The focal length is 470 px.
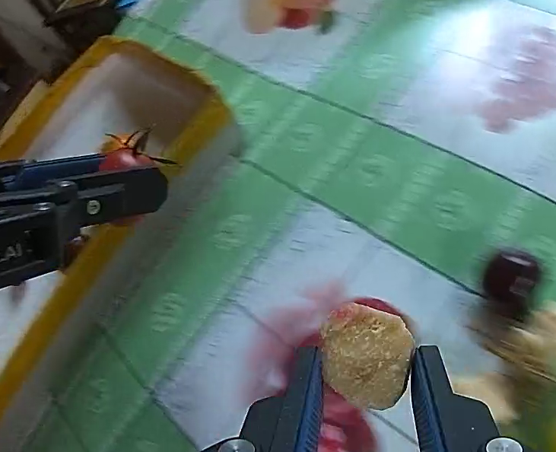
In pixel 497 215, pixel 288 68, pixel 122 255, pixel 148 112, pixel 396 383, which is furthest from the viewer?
pixel 148 112

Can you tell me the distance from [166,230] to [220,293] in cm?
6.2

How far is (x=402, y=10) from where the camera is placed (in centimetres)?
29.0

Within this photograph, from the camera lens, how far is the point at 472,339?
18.2 cm

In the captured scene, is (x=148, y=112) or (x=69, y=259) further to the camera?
(x=148, y=112)

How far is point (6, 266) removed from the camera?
112 millimetres

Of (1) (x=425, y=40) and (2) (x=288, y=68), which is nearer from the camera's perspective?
(1) (x=425, y=40)

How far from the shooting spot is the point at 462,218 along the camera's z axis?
0.685 feet

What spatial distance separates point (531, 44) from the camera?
0.785ft

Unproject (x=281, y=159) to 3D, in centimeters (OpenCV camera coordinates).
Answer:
(0.2, -3.9, 27.2)

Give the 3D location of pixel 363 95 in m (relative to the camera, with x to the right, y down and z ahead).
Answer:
(0.050, -0.079, 0.271)

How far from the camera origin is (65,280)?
0.234m

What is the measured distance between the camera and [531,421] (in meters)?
0.156

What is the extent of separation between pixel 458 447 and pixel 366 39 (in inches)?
10.84

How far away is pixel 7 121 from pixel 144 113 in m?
1.533

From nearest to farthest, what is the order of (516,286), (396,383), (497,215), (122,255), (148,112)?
1. (396,383)
2. (516,286)
3. (497,215)
4. (122,255)
5. (148,112)

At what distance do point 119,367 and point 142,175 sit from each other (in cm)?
12.8

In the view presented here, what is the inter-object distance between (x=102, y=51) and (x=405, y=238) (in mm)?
305

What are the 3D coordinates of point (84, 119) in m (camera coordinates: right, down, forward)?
(-0.166, -0.090, 0.368)

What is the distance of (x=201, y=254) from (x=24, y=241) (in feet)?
0.493

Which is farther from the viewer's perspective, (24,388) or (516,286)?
(24,388)

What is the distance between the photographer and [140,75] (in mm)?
360

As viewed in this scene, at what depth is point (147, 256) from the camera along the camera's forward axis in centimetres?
27.9
